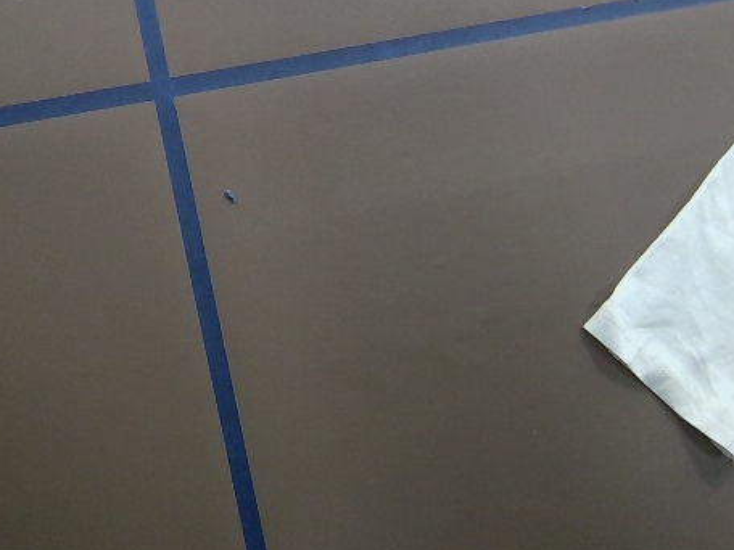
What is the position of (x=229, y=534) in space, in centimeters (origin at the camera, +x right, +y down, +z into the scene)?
(-7.0, 13.2, 38.2)

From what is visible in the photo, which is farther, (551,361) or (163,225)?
(551,361)

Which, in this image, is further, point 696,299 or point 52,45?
point 696,299

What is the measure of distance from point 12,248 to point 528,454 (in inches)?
11.32

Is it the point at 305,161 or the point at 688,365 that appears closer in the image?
the point at 305,161

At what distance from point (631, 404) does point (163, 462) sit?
0.251m

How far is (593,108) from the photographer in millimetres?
413

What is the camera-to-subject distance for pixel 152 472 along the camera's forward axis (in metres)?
0.376

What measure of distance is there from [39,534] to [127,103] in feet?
0.722

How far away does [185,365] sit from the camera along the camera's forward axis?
379 millimetres

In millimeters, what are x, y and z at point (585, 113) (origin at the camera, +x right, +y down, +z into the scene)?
(119, -89, 413)

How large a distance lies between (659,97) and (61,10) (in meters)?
0.322

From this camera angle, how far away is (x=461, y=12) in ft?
1.317

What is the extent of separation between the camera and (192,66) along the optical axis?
379 mm

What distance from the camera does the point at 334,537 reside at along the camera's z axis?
391mm

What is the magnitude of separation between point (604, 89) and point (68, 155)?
0.942ft

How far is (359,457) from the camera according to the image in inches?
15.47

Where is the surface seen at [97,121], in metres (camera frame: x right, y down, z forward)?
(-0.136, -0.078, 0.372)

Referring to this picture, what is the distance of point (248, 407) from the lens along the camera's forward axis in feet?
1.260

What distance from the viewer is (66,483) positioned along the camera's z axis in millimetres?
370
